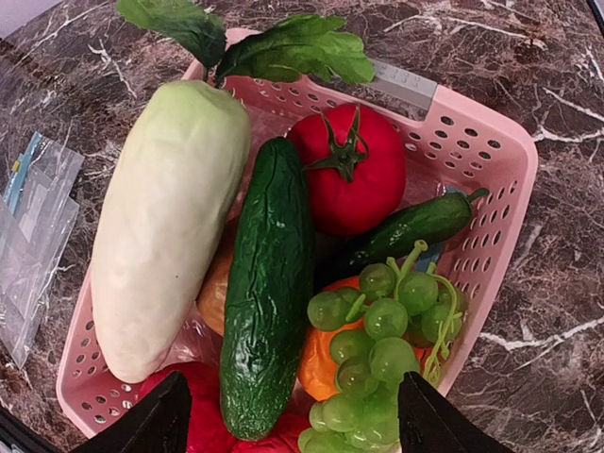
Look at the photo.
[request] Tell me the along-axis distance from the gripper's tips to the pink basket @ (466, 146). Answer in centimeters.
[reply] About 11.0 cm along the axis.
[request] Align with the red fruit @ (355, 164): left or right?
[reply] Right, no doubt.
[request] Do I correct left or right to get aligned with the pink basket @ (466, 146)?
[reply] right
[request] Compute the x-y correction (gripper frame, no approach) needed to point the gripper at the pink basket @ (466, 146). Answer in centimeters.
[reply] Go 10.1 cm to the right and 5.8 cm up.
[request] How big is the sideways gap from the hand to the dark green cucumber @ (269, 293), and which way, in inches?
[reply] Looks like 0.5 in to the left.
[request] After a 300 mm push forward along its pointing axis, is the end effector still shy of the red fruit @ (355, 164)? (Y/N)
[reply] N
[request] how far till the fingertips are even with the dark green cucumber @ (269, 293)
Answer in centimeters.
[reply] 5.6 cm in the pointing direction.
